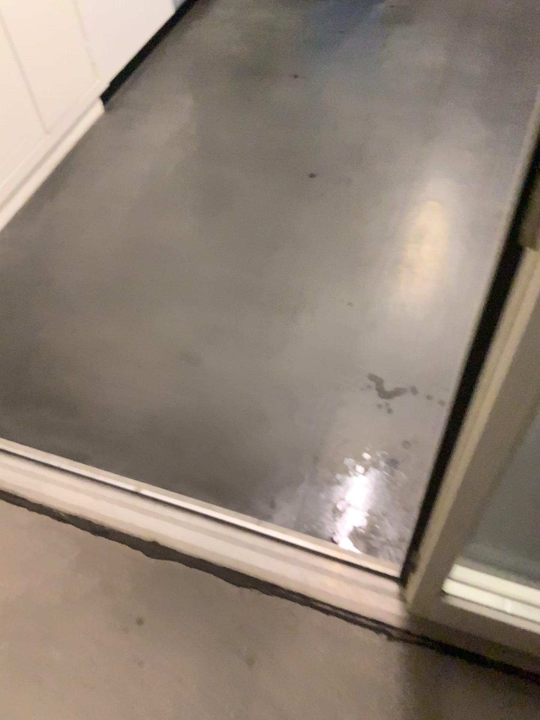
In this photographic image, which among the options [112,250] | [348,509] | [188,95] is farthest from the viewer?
[188,95]

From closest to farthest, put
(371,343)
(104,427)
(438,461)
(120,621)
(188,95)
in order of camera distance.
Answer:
(438,461)
(120,621)
(104,427)
(371,343)
(188,95)

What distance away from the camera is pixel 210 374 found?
1493 millimetres

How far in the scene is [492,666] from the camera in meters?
1.03

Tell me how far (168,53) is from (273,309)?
154 cm

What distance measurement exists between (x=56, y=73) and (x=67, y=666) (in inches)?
69.3

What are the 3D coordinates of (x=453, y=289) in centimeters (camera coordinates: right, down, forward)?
(49, -17, 161)

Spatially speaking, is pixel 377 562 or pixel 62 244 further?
pixel 62 244

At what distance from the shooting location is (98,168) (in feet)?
6.79

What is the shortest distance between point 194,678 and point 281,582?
222 millimetres

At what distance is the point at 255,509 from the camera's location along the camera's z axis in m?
1.27

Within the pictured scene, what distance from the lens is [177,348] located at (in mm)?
1551

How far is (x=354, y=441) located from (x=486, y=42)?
189 cm

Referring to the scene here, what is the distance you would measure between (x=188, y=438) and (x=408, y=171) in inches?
44.6

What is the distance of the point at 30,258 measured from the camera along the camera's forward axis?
1.81m

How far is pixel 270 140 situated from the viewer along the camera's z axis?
2088 millimetres

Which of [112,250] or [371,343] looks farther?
[112,250]

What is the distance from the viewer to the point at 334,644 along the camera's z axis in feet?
3.53

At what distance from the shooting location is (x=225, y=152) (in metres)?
2.07

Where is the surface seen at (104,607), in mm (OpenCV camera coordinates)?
(-313, 484, 1145)

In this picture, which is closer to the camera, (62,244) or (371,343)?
(371,343)

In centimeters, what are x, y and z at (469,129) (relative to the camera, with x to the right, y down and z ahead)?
(68, -75, 204)

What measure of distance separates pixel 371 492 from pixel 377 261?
69cm
